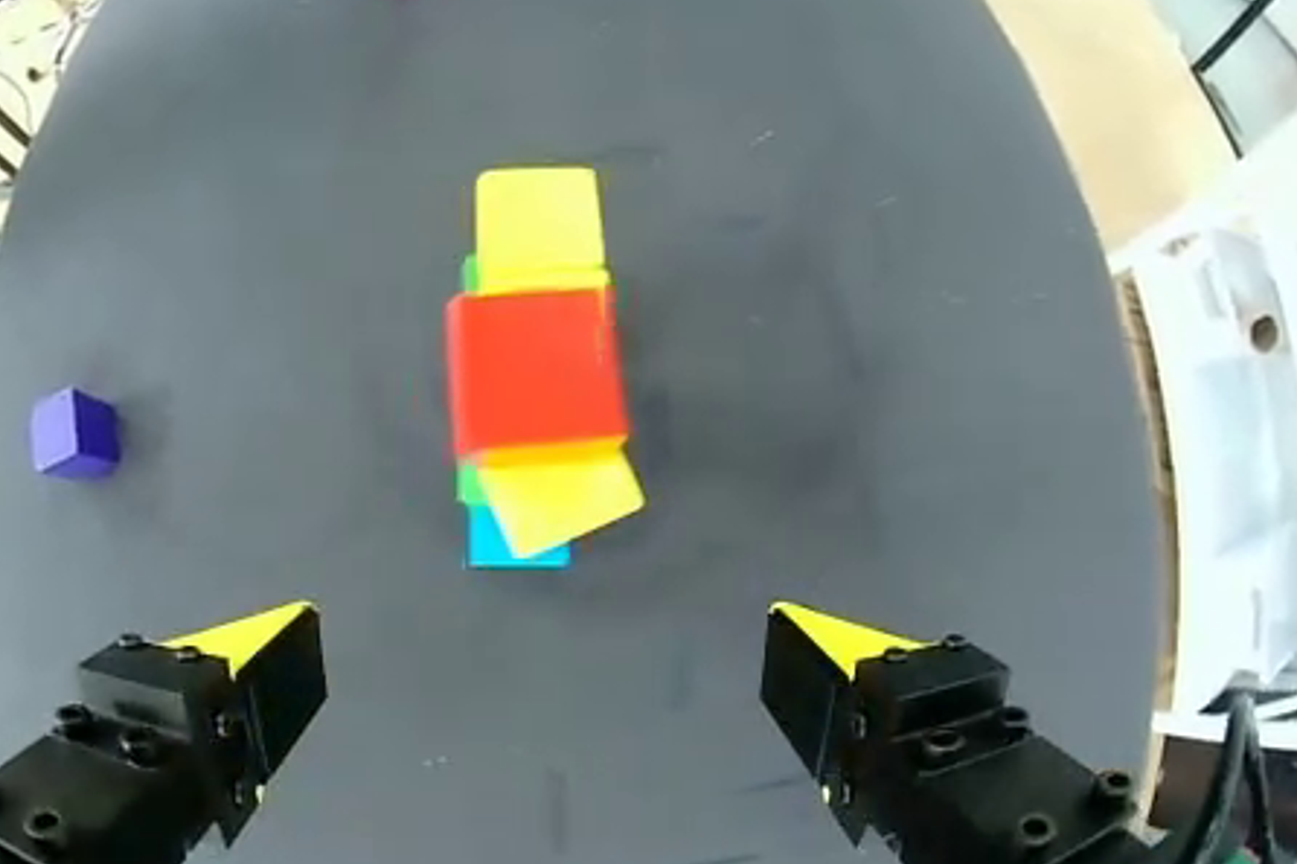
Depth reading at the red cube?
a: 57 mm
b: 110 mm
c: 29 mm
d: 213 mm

b

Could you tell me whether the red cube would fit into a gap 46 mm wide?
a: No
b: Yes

b

